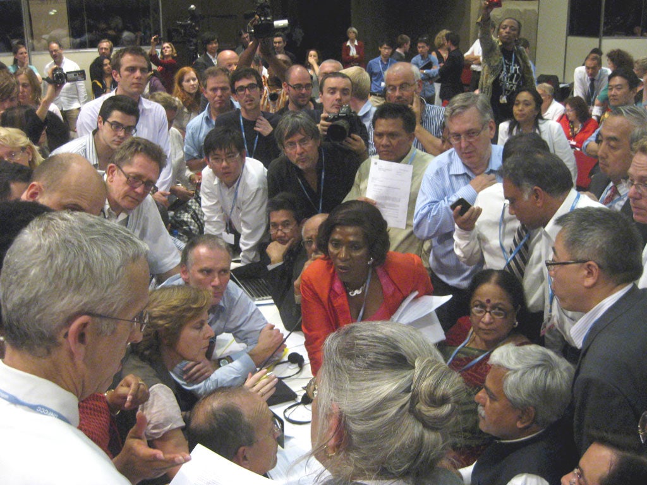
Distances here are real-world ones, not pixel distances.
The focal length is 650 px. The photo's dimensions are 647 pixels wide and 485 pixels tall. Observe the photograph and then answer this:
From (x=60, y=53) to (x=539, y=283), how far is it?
272 inches

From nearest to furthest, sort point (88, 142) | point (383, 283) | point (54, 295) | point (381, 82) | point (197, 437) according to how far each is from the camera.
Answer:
point (54, 295) → point (197, 437) → point (383, 283) → point (88, 142) → point (381, 82)

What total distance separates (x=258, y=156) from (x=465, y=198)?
185 centimetres

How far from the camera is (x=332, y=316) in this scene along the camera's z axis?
251 centimetres

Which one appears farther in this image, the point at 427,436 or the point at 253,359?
the point at 253,359

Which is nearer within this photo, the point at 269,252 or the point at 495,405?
the point at 495,405

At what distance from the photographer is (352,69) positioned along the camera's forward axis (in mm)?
4688

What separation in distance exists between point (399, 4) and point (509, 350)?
45.6 feet

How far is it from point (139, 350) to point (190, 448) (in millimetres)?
416

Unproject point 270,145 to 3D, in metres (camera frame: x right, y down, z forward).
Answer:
(-0.35, -0.65, 4.39)

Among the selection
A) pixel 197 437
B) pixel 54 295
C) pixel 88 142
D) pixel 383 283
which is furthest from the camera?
pixel 88 142

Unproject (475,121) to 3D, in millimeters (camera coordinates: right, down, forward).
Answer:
(700, -557, 3014)

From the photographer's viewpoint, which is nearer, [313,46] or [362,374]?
[362,374]

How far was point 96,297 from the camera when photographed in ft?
3.50

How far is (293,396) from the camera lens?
8.11ft

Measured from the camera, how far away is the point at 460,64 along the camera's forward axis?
824cm

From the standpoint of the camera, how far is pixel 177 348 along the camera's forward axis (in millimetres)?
2166

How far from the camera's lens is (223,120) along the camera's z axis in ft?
14.3

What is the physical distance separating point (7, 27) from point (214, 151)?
7.01 m

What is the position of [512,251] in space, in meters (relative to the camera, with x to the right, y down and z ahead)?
(0.76, 0.04, 2.64)

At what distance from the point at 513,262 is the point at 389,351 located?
1548 millimetres

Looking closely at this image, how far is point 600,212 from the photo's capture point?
6.59 ft

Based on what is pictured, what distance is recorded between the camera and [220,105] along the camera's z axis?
470cm
